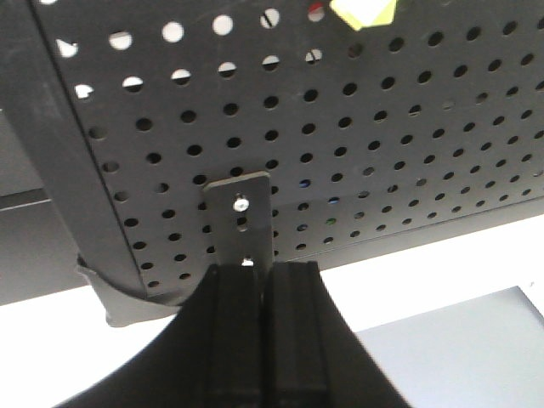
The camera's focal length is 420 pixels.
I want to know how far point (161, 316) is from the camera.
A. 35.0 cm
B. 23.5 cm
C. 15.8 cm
B
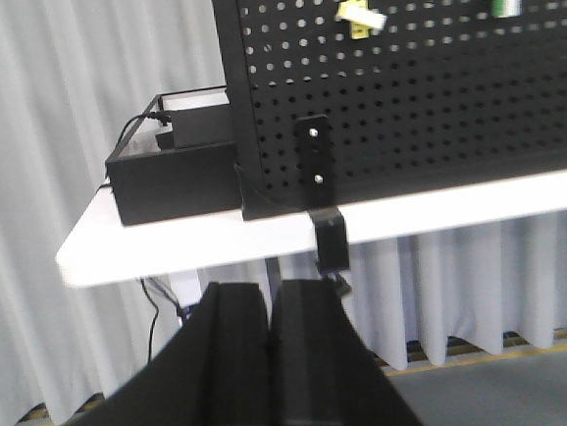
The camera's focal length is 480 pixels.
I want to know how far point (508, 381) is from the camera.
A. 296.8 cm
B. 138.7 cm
B
